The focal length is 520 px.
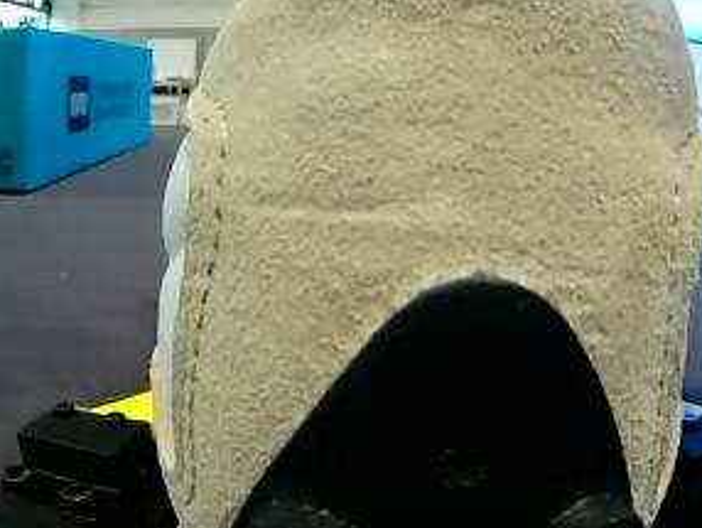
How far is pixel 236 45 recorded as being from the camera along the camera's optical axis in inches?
2.11

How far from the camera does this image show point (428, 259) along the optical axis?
50 mm

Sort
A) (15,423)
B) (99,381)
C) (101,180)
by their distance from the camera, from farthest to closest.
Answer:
(101,180)
(99,381)
(15,423)

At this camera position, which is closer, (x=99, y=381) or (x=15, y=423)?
(x=15, y=423)

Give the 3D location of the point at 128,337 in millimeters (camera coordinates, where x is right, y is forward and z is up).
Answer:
(-86, 188, -31)

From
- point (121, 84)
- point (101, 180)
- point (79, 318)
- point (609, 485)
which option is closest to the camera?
point (609, 485)

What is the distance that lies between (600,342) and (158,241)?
0.934ft

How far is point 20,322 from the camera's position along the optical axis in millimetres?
184

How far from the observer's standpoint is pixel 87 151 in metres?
0.49

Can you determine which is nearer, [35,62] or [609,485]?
[609,485]

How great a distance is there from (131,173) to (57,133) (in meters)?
0.09

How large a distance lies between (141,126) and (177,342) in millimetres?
682

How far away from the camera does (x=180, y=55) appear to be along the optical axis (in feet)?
19.86

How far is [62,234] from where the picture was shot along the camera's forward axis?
11.55 inches

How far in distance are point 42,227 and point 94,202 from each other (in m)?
0.07

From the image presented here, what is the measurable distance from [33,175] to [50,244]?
0.15 metres

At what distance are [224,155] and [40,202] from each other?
1.257 ft

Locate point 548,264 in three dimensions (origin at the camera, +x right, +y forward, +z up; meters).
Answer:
(0.020, 0.051, 0.000)

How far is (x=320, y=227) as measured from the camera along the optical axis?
5.2cm

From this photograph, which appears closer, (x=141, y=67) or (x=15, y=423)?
(x=15, y=423)

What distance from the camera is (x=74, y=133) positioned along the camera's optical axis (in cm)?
45.3

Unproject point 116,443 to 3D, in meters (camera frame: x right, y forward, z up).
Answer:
(-0.036, 0.070, -0.028)

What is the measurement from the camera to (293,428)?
0.05 m
